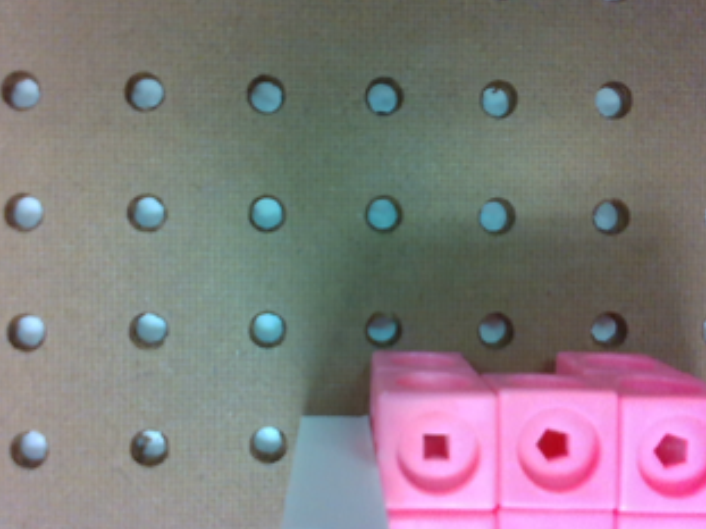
depth from camera for point x=484, y=32
Answer in millimeters. Format: JSON Answer: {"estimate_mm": 151}
depth from camera for point x=80, y=309
Answer in millimeters. Format: JSON Answer: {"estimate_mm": 150}
depth from camera for point x=407, y=39
Answer in millimeters. Format: JSON Answer: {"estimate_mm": 150}
depth from camera for point x=48, y=300
Answer in millimeters. Format: JSON Answer: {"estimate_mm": 149}
